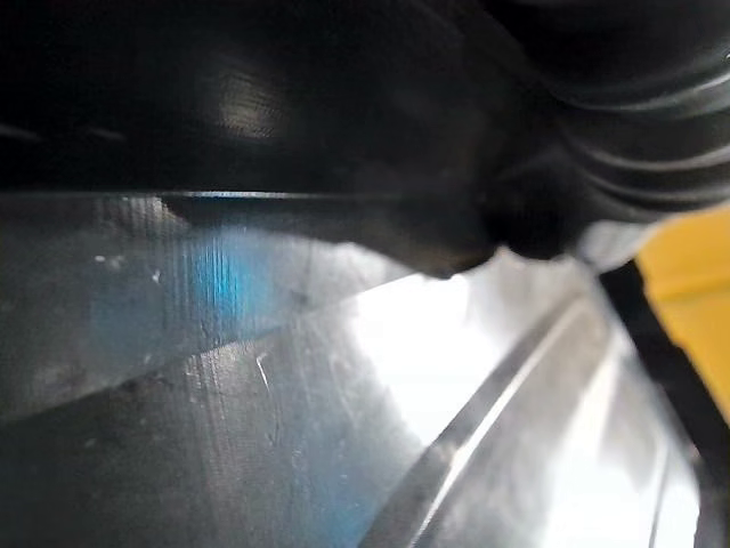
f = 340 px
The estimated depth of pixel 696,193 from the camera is 65 millimeters.
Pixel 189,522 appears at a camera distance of 50 millimeters.
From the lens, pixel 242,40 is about 51 millimeters away.
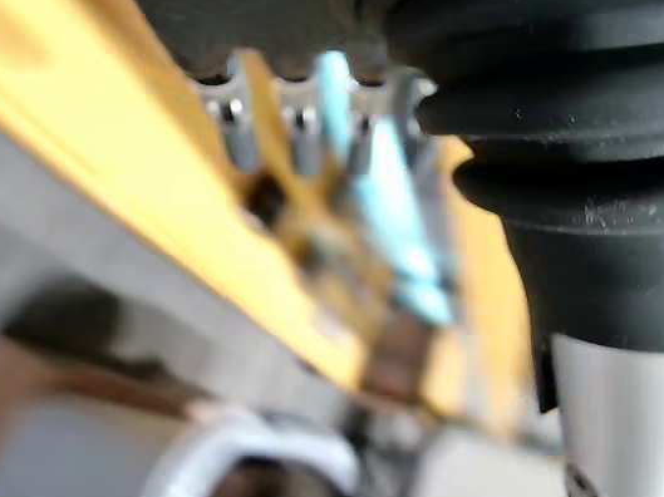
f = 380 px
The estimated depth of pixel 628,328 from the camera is 111 millimeters.
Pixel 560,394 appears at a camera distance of 140 millimeters.
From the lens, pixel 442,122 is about 79 millimeters away.
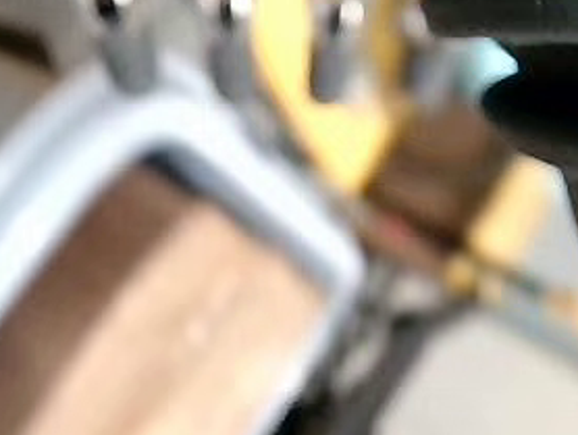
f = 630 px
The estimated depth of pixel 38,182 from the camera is 215 millimeters.
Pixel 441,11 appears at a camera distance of 78 millimeters.
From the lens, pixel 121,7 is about 133 millimeters away.
